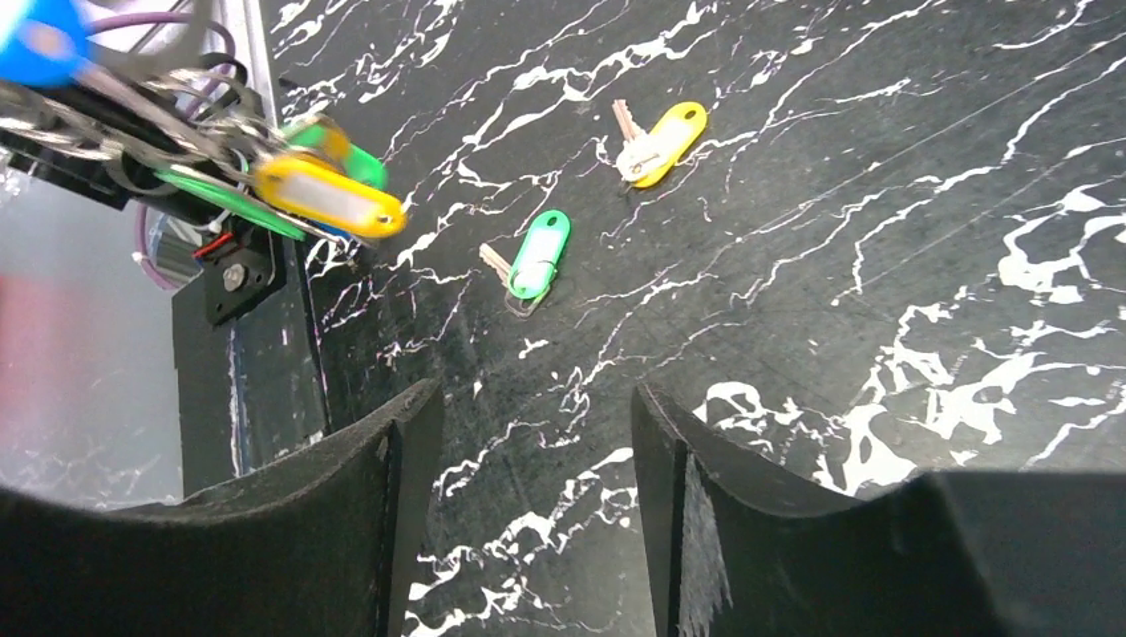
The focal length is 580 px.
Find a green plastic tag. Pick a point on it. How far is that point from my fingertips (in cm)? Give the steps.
Where the fingertips would meet: pixel (533, 392), depth ≈ 14.9 cm
Green plastic tag: pixel (538, 255), depth ≈ 28.3 cm
Ahead = object depth − fingertip depth = 28.3 − 14.9 = 13.4 cm
Right of the fingertips ≈ -0.5 cm
Down from the fingertips ≈ -5.1 cm
Straight-line distance = √(ahead² + right² + down²) = √(13.4² + (-0.5)² + (-5.1)²) = 14.3 cm
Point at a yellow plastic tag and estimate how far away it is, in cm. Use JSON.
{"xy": [664, 137], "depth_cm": 27.2}
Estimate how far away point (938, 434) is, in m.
0.20
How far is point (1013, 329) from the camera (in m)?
0.19
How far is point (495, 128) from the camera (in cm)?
32.9
